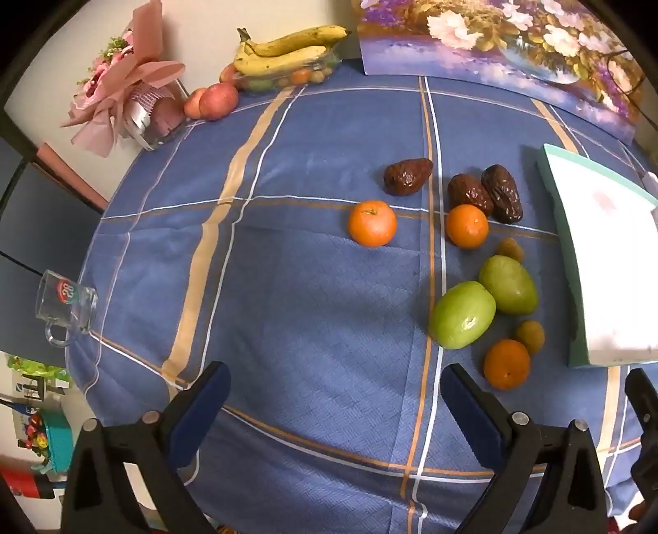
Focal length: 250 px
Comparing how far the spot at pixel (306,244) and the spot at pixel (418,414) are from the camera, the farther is the spot at pixel (306,244).
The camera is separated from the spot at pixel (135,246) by 28.6 cm.
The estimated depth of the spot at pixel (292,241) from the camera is 22.3 cm.
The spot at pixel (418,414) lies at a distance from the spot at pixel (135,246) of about 40.5 cm.
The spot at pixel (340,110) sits 27.5 cm from the camera.
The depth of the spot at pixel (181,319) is 22.5 cm.
